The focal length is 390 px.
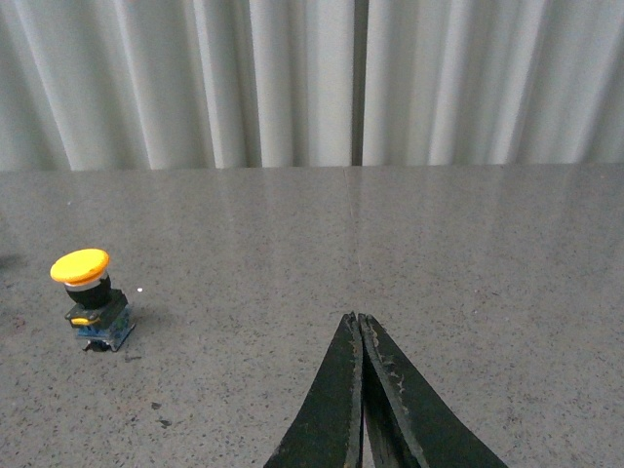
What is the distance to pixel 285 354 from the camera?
0.306m

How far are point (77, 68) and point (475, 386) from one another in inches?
28.19

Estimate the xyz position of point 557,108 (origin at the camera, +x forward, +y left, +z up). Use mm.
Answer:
(657, -418, 222)

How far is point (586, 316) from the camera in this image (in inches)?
13.27

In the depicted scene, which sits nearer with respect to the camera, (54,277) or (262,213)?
(54,277)

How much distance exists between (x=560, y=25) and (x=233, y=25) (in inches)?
19.98

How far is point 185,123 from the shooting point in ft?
2.253

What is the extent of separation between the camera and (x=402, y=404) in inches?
2.63

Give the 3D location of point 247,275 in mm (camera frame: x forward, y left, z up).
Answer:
(399, 67, -38)

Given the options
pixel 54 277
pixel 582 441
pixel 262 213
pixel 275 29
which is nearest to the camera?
pixel 582 441

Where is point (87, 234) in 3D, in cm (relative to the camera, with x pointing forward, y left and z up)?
(48.1, 28.1, 0.5)

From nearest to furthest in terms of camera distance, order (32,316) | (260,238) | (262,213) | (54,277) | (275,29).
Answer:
(54,277) < (32,316) < (260,238) < (262,213) < (275,29)

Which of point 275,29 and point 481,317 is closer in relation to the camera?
point 481,317

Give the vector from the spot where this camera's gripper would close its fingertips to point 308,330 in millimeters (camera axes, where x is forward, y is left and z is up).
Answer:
(229, 11, -55)

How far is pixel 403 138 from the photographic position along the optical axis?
687 millimetres

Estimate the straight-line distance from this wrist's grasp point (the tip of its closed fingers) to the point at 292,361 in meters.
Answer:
0.214

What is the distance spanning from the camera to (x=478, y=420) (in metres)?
0.254

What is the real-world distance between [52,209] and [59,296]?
0.772 ft

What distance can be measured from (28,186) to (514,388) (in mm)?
719

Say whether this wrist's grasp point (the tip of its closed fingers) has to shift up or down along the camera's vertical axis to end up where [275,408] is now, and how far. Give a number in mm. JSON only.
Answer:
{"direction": "down", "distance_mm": 94}

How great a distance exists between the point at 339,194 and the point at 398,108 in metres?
0.207

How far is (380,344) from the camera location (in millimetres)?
84

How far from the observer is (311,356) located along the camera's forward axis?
0.305 metres

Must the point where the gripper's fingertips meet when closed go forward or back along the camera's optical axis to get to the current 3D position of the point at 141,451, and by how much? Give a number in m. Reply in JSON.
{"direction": "forward", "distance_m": 0.140}

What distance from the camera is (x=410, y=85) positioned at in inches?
25.35

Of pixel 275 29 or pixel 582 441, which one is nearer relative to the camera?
pixel 582 441

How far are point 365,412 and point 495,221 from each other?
466mm
